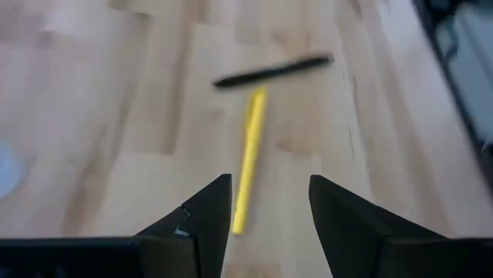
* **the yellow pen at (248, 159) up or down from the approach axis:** down
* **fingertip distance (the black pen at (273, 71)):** 7.0 in
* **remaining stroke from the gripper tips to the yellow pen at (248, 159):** 3.8 in
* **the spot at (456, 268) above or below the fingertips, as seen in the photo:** below
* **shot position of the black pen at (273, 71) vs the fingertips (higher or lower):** higher
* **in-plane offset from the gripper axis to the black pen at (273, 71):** 0.6 in right and 1.4 in up
